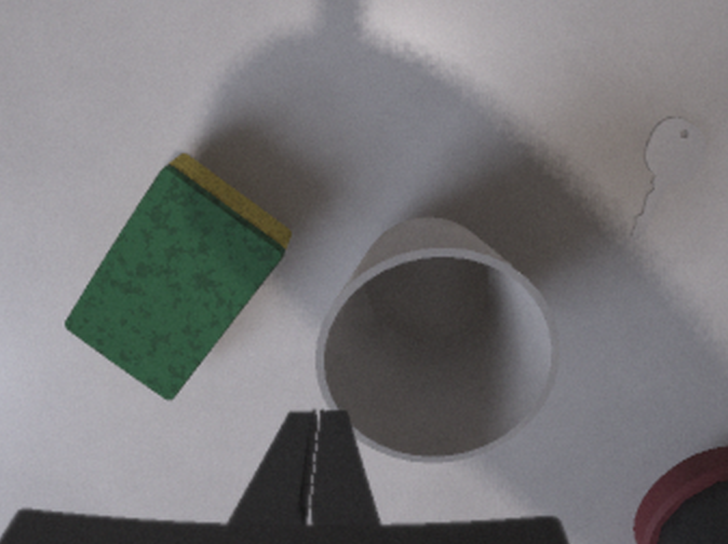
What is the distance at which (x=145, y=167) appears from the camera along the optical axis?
294mm

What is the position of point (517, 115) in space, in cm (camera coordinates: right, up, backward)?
(6.4, 6.5, -28.2)

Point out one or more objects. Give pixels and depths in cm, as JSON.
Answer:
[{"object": "sponge", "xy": [178, 277], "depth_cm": 28.2}, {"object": "cup", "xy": [437, 346], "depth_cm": 31.1}]

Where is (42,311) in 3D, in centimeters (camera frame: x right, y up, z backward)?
(-15.9, -2.1, -32.2)

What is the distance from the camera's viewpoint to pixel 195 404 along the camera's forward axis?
338mm

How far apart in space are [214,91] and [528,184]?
138 mm

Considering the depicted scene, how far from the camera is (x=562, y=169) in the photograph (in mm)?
290

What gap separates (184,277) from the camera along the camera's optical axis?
282mm

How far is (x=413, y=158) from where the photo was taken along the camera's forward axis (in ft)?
0.95

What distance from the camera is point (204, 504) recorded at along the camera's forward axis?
362 mm

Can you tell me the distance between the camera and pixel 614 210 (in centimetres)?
29.6

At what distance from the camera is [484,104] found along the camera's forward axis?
28.1cm
